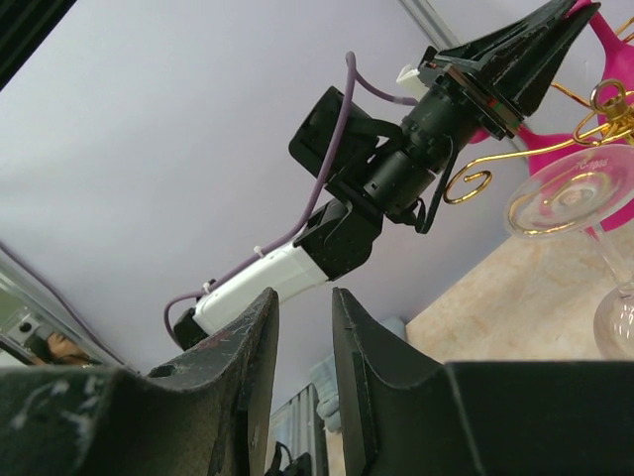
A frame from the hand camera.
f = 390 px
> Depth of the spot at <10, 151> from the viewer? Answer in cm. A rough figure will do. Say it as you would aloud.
eighty centimetres
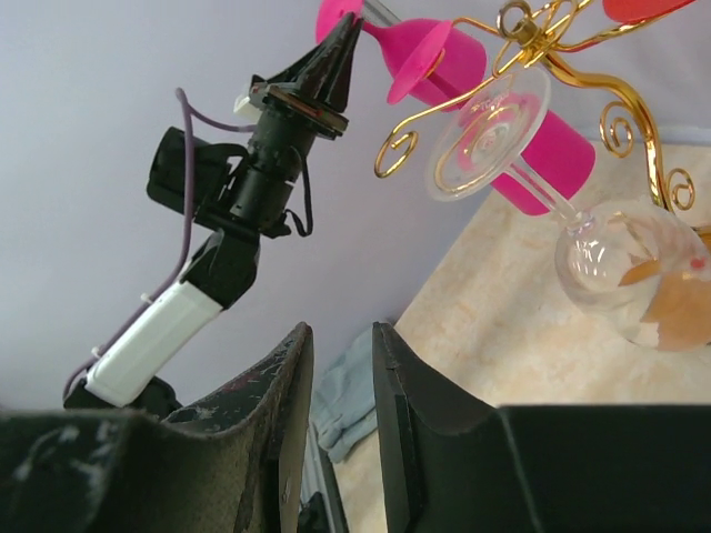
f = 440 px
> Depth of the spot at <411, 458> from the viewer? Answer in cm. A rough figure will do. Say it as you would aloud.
six centimetres
